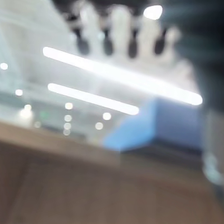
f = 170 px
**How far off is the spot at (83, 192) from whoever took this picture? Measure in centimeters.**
38.5

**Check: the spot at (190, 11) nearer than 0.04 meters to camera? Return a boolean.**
false

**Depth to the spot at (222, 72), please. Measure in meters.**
0.068

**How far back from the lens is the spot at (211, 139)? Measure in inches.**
3.6

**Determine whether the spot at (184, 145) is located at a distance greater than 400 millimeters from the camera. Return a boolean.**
false

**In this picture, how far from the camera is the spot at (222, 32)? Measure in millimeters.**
61

